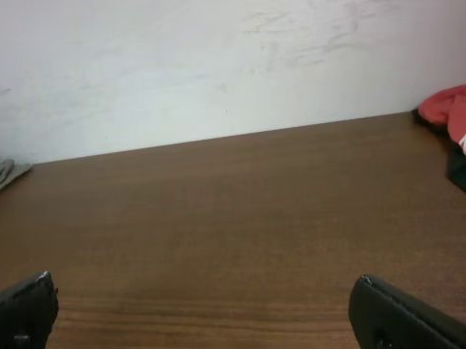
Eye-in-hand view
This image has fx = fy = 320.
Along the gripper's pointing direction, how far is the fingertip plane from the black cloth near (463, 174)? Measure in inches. 10.5 inches
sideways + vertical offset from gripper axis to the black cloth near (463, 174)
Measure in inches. Right by 12.1 inches; down by 3.3 inches
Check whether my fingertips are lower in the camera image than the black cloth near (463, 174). Yes
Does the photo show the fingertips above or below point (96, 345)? Above
